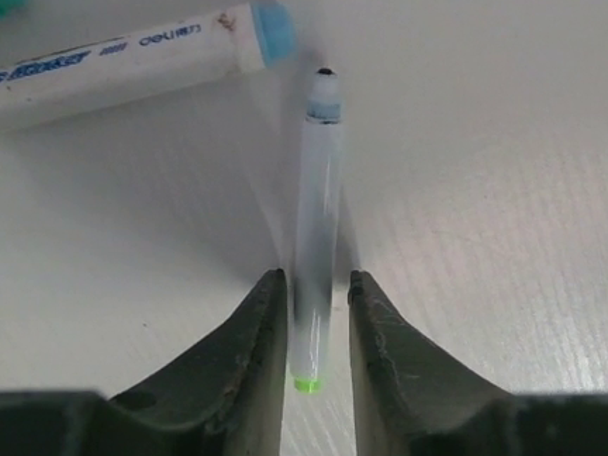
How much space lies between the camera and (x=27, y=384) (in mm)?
161

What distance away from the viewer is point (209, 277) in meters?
0.150

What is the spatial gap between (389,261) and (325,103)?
4.4cm

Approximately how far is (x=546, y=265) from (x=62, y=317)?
124mm

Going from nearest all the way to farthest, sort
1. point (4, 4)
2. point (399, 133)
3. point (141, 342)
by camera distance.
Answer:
1. point (4, 4)
2. point (399, 133)
3. point (141, 342)

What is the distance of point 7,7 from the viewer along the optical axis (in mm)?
117

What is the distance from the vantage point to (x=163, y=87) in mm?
122

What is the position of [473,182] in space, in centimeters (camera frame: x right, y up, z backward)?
(4.1, 1.1, -14.3)

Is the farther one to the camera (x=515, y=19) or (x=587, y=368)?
(x=587, y=368)

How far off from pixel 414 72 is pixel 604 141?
5.1 cm

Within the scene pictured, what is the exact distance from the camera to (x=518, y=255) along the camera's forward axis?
153mm

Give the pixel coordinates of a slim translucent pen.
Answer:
(318, 209)

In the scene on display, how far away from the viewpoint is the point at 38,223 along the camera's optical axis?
5.54 inches

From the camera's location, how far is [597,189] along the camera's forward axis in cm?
14.7

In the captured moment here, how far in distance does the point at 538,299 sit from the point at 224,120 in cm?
9.5

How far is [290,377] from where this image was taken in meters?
0.165

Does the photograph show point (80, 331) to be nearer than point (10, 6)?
No

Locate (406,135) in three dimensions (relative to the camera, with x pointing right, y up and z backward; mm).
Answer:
(23, 21, -137)
